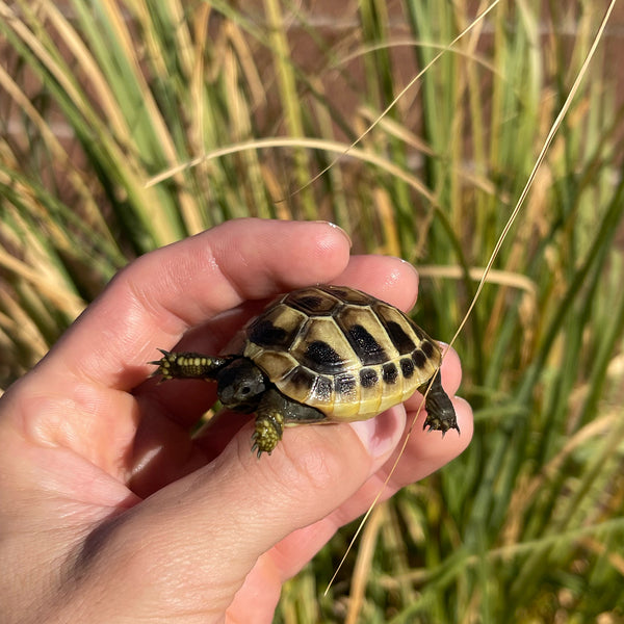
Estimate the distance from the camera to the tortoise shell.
7.7 inches
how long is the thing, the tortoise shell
1.7 inches
